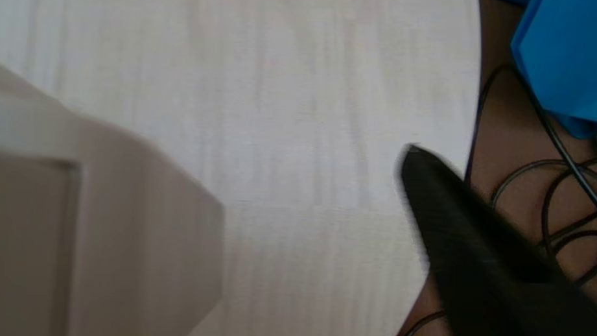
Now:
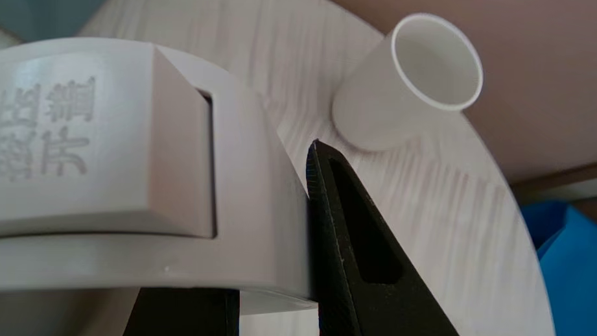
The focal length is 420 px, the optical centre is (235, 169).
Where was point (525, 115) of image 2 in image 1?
out of view
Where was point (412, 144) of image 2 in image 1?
out of view
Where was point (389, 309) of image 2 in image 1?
on the gripper
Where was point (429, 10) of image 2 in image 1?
out of view
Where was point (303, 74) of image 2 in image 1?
out of view
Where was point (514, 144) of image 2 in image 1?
out of view
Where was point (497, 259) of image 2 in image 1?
out of view
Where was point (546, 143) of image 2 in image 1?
out of view
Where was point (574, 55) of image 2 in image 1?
out of view
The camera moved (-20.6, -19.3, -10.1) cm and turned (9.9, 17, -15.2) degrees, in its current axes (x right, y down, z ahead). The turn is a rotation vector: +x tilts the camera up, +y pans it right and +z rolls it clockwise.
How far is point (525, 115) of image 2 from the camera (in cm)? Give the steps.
In image 1: out of view, so can't triangulate
Depth ≈ 53.9 cm
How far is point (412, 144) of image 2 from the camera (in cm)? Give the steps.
In image 1: out of view, so can't triangulate
Depth ≈ 39.0 cm
